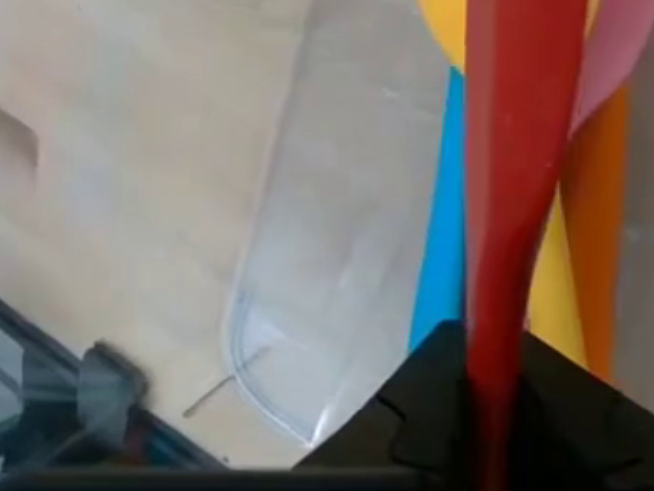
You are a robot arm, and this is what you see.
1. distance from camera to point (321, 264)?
185mm.
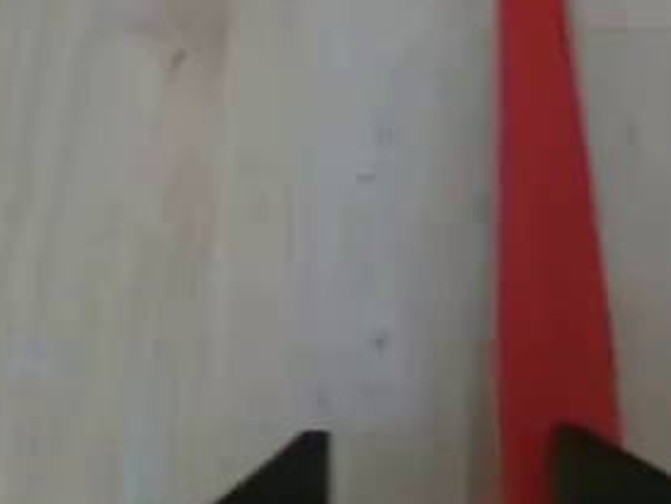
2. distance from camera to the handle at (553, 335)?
117mm.
